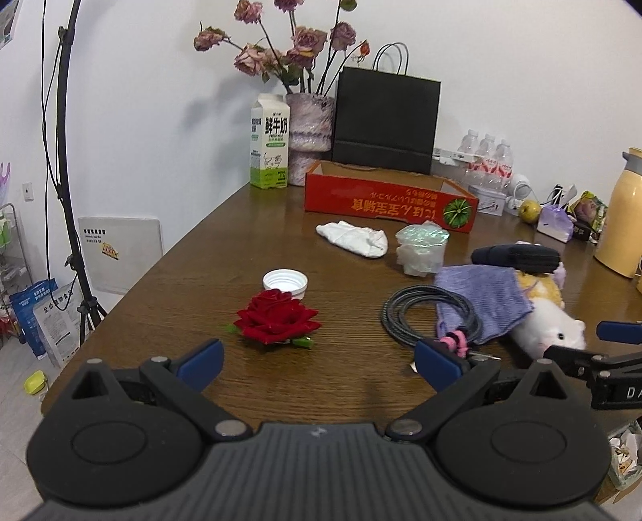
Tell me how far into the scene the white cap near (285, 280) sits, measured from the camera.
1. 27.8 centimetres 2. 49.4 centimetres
1
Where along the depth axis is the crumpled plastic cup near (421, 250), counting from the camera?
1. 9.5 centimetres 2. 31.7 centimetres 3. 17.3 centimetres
2
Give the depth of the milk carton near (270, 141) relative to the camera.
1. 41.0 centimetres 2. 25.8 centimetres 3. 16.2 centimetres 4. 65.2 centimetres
4
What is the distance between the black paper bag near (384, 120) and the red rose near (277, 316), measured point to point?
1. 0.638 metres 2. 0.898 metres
1
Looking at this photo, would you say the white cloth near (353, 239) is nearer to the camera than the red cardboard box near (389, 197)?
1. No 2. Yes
2
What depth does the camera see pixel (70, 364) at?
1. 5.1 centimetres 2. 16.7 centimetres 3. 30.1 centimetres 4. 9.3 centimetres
2
